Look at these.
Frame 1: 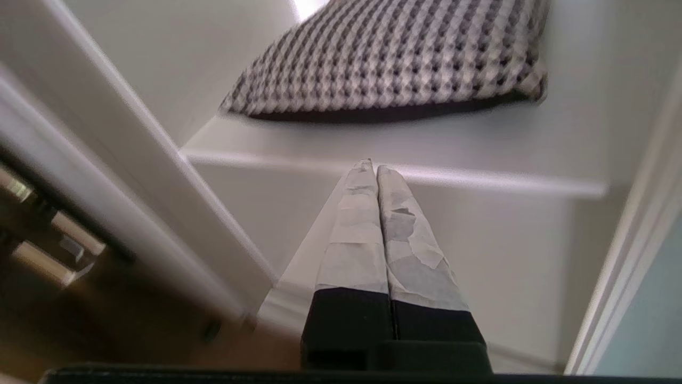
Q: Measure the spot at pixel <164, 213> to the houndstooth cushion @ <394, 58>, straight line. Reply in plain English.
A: Roughly 51.1cm in a straight line.
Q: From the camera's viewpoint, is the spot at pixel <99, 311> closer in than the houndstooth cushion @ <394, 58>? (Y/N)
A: N
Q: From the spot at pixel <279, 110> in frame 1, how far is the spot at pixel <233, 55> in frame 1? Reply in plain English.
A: Best guess: 32.4cm.
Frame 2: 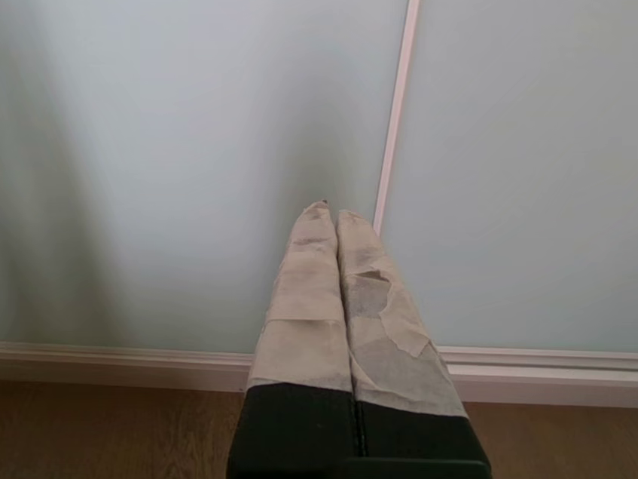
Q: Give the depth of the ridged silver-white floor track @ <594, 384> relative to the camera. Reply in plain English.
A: It's 90.1cm away.
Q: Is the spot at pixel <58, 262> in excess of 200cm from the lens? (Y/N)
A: N
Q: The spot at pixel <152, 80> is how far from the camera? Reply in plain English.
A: The camera is 60.5cm from the spot at pixel <152, 80>.
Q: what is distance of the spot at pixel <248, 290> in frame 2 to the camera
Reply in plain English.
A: Its depth is about 79.9cm.
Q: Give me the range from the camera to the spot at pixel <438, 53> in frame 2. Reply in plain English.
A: 60.0cm.
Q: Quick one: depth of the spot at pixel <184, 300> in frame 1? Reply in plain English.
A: It's 103.5cm away.
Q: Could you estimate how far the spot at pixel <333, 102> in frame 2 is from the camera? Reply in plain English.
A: The camera is 63.0cm from the spot at pixel <333, 102> in frame 2.
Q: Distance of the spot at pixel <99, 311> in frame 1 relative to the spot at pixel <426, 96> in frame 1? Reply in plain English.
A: 134.5cm or so.
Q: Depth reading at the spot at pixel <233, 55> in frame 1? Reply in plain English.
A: I'd estimate 70.3cm.
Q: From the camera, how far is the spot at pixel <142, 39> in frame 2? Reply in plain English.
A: That's 57.7cm.
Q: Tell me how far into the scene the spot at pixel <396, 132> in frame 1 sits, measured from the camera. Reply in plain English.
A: Close to 45.4cm.
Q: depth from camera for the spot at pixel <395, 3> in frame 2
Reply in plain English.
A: 56.6cm, roughly.
